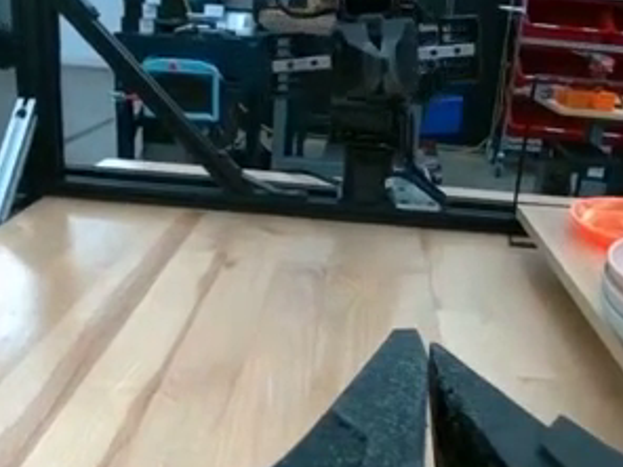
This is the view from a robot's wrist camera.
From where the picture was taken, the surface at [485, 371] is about 46.2 cm away.
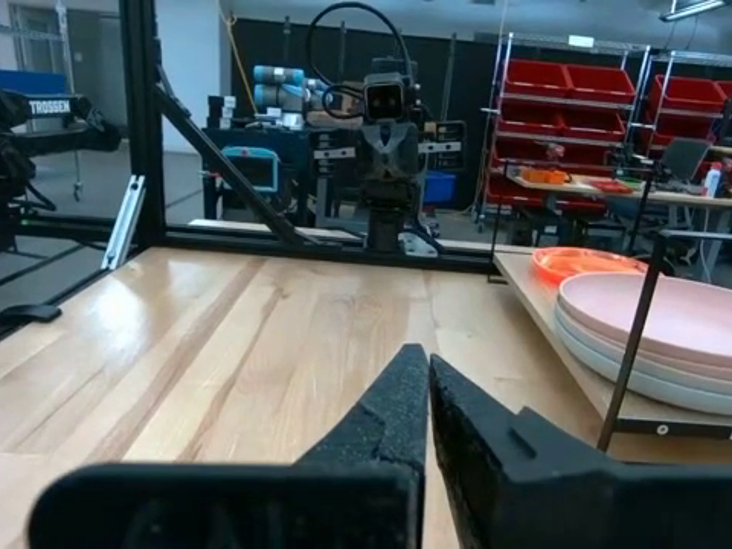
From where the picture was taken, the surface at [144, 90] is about 67.2 cm away.
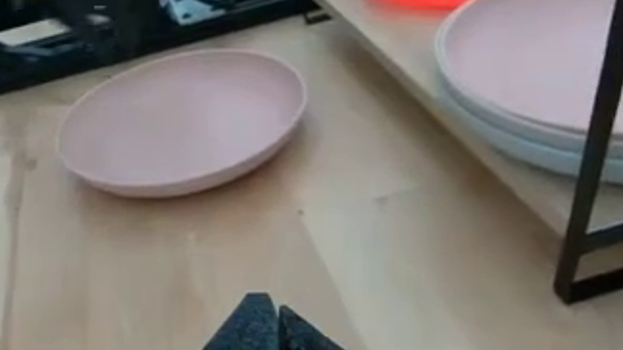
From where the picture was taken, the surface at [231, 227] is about 39.1 cm away.
